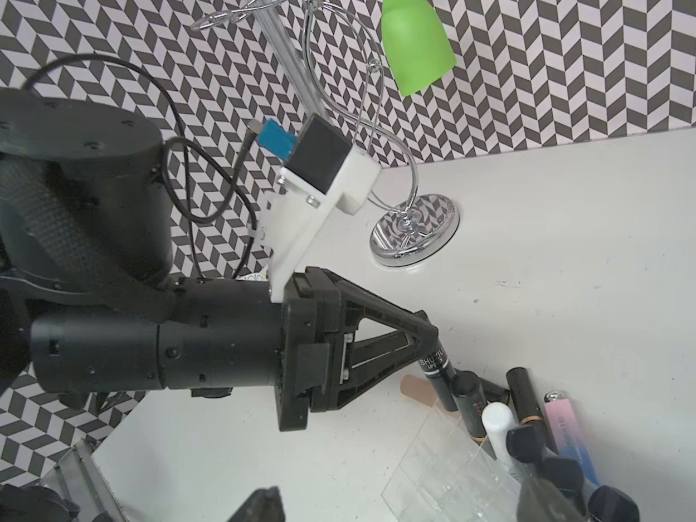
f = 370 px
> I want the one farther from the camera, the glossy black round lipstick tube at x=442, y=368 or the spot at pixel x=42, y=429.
The spot at pixel x=42, y=429
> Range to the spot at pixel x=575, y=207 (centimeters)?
Approximately 45.3 centimeters
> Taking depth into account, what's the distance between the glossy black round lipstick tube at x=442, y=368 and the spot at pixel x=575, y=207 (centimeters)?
Approximately 32.0 centimeters
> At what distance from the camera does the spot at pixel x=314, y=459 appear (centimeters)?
Approximately 36.6 centimeters
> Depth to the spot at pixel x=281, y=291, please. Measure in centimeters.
Approximately 20.5 centimeters
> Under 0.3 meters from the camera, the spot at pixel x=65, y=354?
Yes
